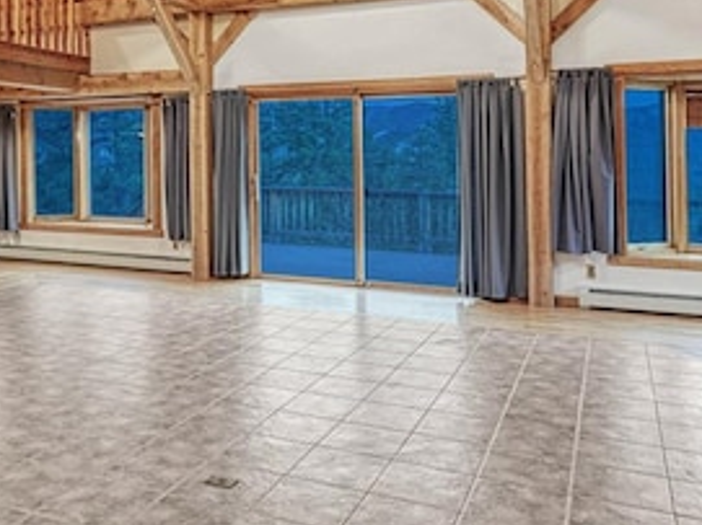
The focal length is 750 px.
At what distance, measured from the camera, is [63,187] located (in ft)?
32.5

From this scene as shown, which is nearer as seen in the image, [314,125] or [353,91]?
[353,91]

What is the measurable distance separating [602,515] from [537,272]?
4.40 m

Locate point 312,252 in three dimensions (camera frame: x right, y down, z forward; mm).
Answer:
(-695, -198, 12316)

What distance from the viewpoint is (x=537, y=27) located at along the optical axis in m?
6.92

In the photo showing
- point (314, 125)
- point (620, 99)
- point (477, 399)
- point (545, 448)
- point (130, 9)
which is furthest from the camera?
point (314, 125)

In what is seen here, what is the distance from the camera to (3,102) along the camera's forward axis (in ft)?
31.4

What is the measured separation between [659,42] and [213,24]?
4.63m

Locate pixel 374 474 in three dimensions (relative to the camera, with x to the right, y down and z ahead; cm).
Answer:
(8, 91, 337)

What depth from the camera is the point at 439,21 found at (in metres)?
7.60

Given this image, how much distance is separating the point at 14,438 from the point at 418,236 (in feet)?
29.0

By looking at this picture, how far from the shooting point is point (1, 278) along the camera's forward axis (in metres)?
8.43

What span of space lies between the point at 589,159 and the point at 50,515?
5.68m

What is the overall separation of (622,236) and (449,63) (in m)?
2.31

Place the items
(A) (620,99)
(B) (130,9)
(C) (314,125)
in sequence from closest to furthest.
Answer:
(A) (620,99)
(B) (130,9)
(C) (314,125)

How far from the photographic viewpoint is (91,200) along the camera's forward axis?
977 centimetres

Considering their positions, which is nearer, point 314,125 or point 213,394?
point 213,394

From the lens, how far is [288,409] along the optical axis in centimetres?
417

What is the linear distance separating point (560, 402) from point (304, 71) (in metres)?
4.93

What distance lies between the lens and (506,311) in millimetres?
7072

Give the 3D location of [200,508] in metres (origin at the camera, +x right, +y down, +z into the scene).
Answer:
(-0.61, 0.96, 2.97)

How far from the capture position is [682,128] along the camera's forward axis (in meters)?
7.48

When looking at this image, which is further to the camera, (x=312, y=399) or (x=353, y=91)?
(x=353, y=91)
